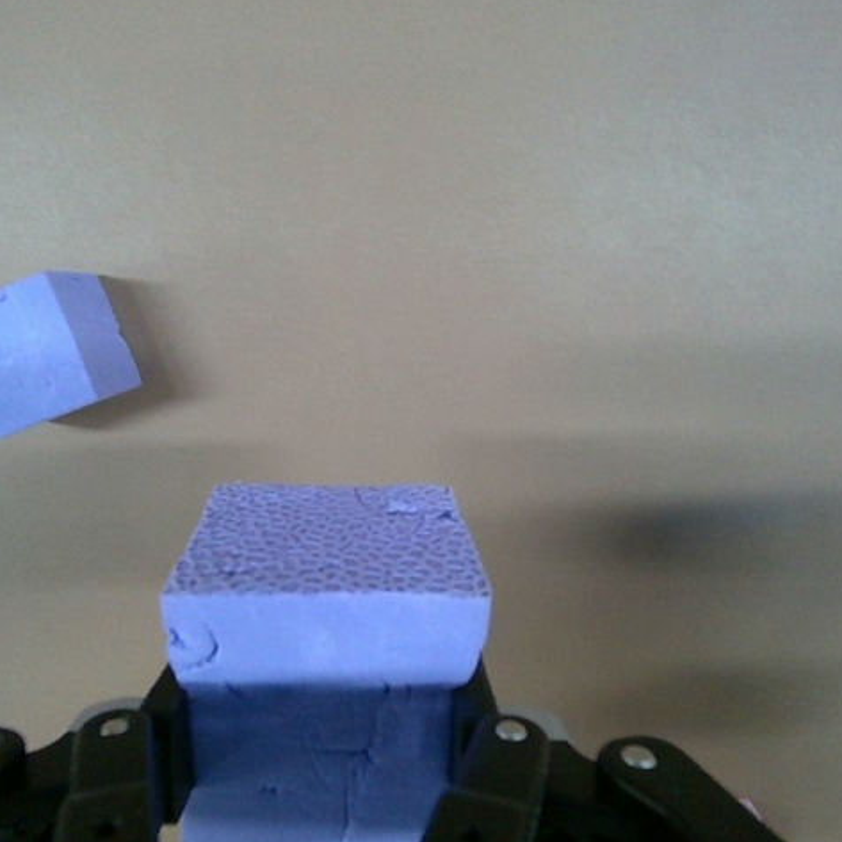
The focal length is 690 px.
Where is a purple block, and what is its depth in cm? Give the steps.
Location: (34, 349)
Opposite edges: (8, 285), (60, 415)
Apparent size = √((60 - 8)² + (415 - 285)²) = 140 px
Physical size ≈ 6.0 cm
Depth = focal length × physical size / apparent size = 690 × 6.0 / 140 = 29.6 cm
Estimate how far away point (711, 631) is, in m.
0.39
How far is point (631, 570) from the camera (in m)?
0.38
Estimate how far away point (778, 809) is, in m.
0.41
